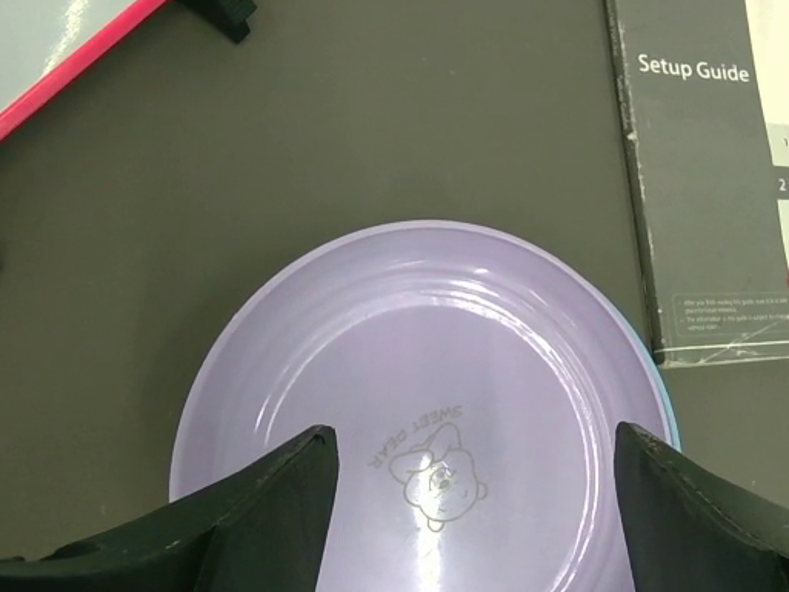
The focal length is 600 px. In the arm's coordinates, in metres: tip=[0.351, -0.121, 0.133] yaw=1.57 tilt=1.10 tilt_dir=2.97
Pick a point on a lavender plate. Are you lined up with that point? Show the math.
Lavender plate: pixel (414, 469)
Going straight down, the gripper lands at: (396, 459)
Error right in the image ≈ 0.008 m
Error up in the image ≈ -0.004 m
Image right, in the arm's axes = (cos(yaw), sin(yaw)) = (cos(1.57), sin(1.57)) = (0.001, 1.000)
Image up, in the arm's axes = (-sin(yaw), cos(yaw)) = (-1.000, 0.001)
Move = error right × image right + error up × image up = 0.008 × (0.001, 1.000) + (-0.004) × (-1.000, 0.001) = (0.004, 0.008) m
Goal = tip + move = (0.351, -0.121) + (0.004, 0.008) = (0.355, -0.113) m
Length of the move = √(0.004² + 0.008²) = 0.009 m
Lined up (within 0.02 m)? 0.009 < 0.02, so yes
